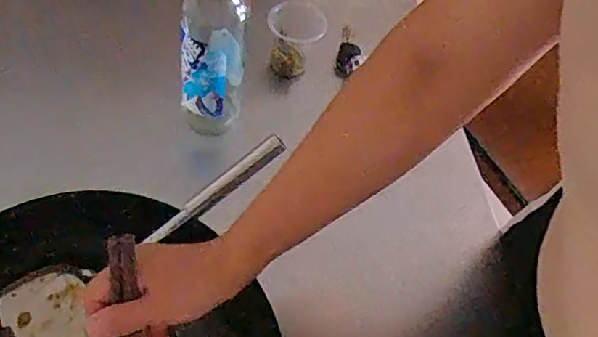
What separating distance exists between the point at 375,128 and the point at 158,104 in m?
0.551

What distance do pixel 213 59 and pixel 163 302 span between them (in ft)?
0.783

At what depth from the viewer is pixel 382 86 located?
0.363m

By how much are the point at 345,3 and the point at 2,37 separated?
0.476m

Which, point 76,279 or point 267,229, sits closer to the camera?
point 267,229

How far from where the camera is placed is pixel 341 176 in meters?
0.381

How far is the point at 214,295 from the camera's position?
388mm

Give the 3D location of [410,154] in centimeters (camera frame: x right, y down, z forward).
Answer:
(7.1, -1.0, 37.9)

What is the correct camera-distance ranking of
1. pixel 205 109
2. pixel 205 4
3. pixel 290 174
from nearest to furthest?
pixel 290 174
pixel 205 4
pixel 205 109

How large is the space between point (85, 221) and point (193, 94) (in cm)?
16.5

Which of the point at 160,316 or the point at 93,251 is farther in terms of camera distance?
the point at 93,251

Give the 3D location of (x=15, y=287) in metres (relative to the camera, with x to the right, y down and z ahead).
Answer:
(-0.269, 0.114, 0.505)

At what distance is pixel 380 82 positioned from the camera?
1.190ft

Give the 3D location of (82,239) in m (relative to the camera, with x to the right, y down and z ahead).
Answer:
(-0.207, 0.068, 0.513)

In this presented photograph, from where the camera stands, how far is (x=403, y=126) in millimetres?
366

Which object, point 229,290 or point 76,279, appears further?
point 76,279

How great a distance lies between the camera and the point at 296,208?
0.385 m

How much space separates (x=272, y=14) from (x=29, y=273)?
0.381 m

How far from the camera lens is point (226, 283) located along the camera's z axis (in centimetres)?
38.9

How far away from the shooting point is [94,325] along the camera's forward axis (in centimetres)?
37.0

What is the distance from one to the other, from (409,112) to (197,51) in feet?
0.763

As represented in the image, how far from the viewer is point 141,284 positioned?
377mm

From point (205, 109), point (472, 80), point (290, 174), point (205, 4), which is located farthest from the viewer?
point (205, 109)
